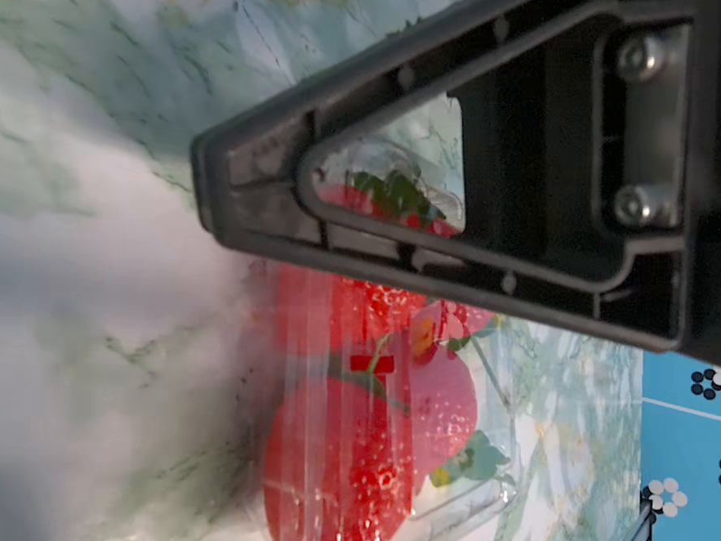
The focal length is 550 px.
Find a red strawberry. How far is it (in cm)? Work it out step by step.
Pixel: (340, 479)
Edges: (266, 446), (409, 513)
Apparent size = √((409 − 266)² + (513 − 446)²) = 158 px
True size ≈ 3.8 cm
Distance from the camera = focal length × true size ÷ apparent size = 550 × 3.8 ÷ 158 = 13.2 cm
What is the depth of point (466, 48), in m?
0.082
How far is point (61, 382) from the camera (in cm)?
10.3
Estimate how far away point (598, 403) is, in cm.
48.2
